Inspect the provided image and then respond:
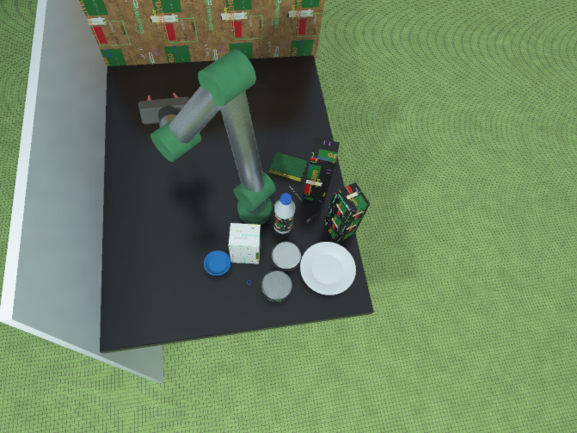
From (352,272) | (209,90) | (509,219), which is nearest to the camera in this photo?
(209,90)

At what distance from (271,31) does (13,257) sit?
3.648 ft

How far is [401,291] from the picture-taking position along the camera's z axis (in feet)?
6.831

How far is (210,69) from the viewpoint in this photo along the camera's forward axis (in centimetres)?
84.7

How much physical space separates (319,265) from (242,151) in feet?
1.392

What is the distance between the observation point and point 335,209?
117.3cm

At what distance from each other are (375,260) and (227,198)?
107.3cm

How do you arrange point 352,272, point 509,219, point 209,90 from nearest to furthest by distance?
1. point 209,90
2. point 352,272
3. point 509,219

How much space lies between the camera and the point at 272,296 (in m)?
1.163

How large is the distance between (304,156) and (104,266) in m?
0.701

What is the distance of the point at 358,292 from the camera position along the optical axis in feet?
4.002

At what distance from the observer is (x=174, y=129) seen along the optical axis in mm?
992

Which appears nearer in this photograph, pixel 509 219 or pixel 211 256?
pixel 211 256

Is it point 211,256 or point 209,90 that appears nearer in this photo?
point 209,90

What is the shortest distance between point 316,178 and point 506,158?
1.765 m

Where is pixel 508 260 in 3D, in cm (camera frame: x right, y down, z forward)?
(116.0, 23.1, 219.5)

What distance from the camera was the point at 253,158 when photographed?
1.061m

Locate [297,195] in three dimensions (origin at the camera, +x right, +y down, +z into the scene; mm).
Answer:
(28, -65, 1345)

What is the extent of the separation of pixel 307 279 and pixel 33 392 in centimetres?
138.0

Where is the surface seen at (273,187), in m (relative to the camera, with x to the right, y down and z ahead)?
(-0.043, -0.082, 1.189)

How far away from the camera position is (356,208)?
111.2 centimetres

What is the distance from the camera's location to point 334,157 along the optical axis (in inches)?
44.98
